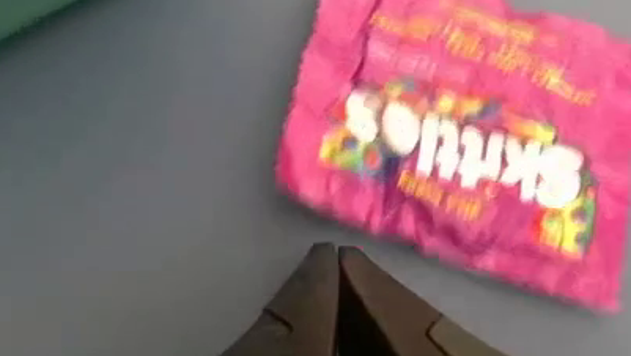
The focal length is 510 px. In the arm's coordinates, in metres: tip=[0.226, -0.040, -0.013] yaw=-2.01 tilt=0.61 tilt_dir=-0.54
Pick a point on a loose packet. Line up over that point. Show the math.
Loose packet: at (329, 208)
Going straight down, the gripper lands at: (341, 265)
Offset right in the image ≈ -0.003 m
Offset up in the image ≈ 0.011 m
Image right, in the arm's axes = (cos(yaw), sin(yaw)) = (cos(-2.01), sin(-2.01)) = (-0.425, -0.905)
Image up, in the arm's axes = (-sin(yaw), cos(yaw)) = (0.905, -0.425)
Move = offset right × image right + offset up × image up = -0.003 × (-0.425, -0.905) + 0.011 × (0.905, -0.425) = (0.011, -0.002) m
Target = tip + move = (0.226, -0.040) + (0.011, -0.002) = (0.237, -0.042) m
Distance to move = √(0.011² + (-0.002)²) = 0.011 m
Lined up already (within 0.02 m)? 0.011 < 0.02, so yes
